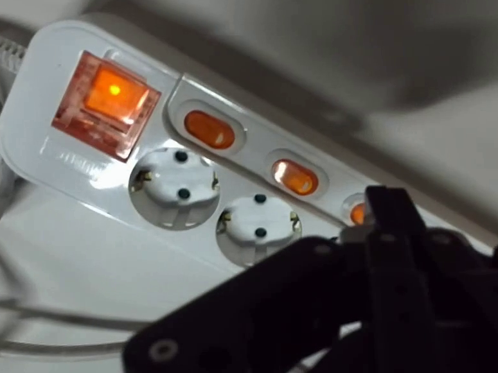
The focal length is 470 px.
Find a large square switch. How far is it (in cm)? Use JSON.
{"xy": [105, 106], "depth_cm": 19.2}
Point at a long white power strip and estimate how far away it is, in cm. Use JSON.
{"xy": [257, 141], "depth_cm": 20.4}
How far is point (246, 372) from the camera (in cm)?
8.8
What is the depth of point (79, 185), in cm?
20.4
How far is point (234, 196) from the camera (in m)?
0.212
